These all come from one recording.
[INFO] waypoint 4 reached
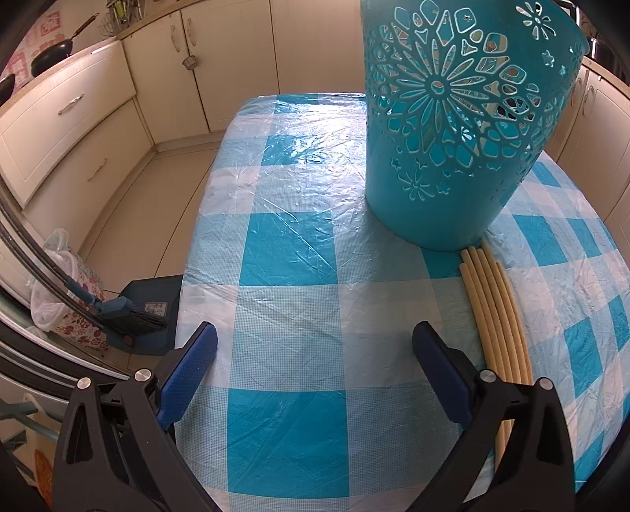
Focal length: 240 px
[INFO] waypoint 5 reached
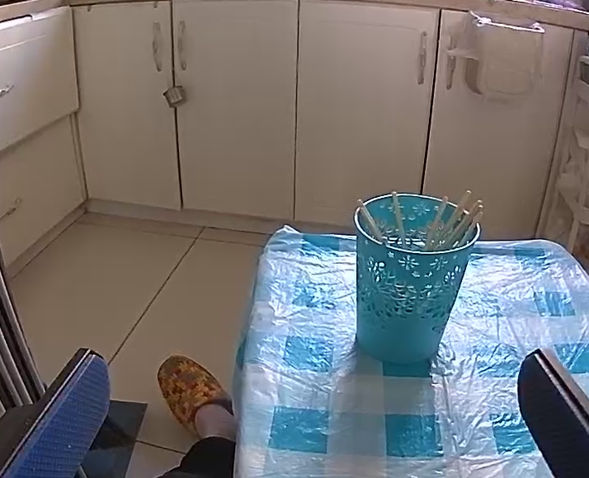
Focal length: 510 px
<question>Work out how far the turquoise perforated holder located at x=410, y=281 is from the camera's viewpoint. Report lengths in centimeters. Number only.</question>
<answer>48.8</answer>
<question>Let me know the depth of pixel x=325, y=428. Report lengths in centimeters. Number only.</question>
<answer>47.4</answer>
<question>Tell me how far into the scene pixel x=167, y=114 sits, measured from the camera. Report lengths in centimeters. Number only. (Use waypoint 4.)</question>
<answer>87.5</answer>
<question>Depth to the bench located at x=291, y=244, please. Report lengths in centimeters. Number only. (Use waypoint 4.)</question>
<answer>14.8</answer>
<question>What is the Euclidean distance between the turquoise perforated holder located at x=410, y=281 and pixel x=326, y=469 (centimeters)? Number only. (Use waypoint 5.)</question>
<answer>19.8</answer>
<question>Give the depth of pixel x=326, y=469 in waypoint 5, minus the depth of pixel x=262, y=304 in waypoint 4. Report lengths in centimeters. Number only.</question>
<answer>30.6</answer>
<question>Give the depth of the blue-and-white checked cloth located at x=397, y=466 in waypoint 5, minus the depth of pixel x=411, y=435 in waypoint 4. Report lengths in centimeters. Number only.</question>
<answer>34.9</answer>
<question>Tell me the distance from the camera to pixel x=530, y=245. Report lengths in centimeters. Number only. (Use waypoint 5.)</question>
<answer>77.0</answer>
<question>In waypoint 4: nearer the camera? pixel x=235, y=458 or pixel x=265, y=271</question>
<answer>pixel x=235, y=458</answer>
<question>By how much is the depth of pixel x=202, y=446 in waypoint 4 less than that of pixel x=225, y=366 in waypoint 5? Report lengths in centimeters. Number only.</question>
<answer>105.6</answer>
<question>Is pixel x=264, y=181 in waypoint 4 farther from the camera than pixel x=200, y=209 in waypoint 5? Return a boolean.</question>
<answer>False</answer>
